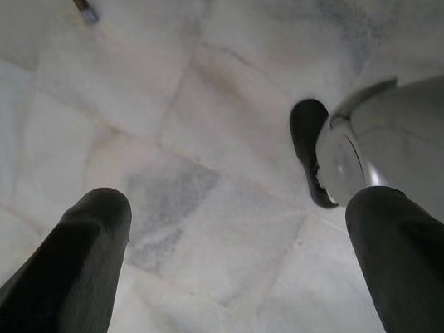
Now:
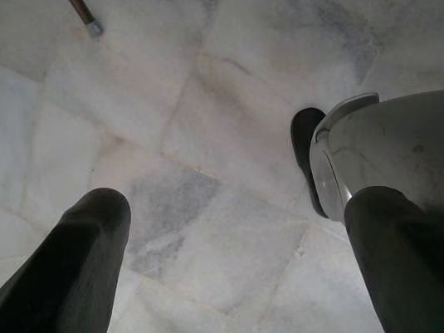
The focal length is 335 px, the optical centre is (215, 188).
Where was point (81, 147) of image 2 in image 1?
[76, 139]
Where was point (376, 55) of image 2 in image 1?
[374, 47]
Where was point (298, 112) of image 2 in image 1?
[297, 103]
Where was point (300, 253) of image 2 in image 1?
[299, 244]
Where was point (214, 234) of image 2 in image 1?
[213, 226]
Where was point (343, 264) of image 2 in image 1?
[340, 254]
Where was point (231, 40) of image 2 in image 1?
[231, 30]
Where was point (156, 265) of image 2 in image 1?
[154, 258]
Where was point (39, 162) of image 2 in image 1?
[31, 154]
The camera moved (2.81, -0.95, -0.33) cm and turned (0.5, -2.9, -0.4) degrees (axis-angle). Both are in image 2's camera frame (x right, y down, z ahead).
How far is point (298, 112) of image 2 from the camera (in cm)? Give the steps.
In image 1: (297, 103)
Lens distortion: small
Without the rotation = (297, 103) rotated by (-0.5, 2.9, 0.4) degrees = (316, 106)
Shift in x = 316 - 298 = 18 px
Pixels from centre = 316 - 215 = 101 px
Depth = (focal length · move right - pixels from centre · move ahead) / shift = (335 · 2.81 - 101 · (-0.33)) / 18 = (941.35 - (-33.33)) / 18 = 974.68 / 18 = 54.1 cm
